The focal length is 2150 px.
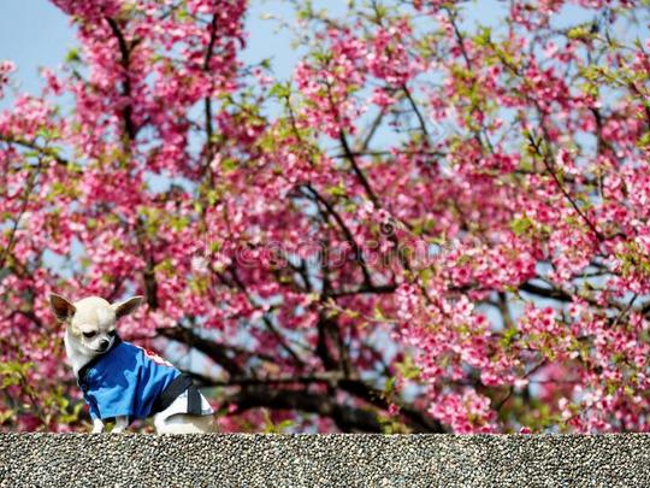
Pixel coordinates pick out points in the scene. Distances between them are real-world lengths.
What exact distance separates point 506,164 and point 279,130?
180cm

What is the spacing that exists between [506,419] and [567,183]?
156 inches

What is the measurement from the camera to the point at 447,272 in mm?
15467

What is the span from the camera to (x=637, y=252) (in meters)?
13.1

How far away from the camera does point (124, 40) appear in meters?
19.3

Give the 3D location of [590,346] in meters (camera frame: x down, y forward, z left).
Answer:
(0.65, 13.65, -1.69)

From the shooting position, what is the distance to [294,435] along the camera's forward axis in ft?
27.0

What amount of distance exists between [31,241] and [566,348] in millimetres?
6635

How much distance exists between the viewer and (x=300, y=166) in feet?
55.8

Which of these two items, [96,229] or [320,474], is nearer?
[320,474]

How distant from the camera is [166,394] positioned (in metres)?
8.55

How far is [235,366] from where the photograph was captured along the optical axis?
19939 mm

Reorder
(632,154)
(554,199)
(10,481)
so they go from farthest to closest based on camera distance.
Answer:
(632,154)
(554,199)
(10,481)

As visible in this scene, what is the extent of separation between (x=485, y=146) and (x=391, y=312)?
14.4ft

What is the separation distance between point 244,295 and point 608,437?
400 inches

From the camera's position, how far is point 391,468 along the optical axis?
8.26m

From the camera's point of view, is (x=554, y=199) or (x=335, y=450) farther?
(x=554, y=199)

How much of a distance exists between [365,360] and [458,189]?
360 cm

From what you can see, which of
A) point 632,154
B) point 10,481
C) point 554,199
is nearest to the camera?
point 10,481

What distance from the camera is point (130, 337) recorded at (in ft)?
59.6

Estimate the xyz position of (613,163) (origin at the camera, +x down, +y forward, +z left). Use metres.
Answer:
(-0.64, 17.06, -2.29)

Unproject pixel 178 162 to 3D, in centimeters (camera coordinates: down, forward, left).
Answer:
(-75, 1961, 133)

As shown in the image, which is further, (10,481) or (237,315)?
(237,315)
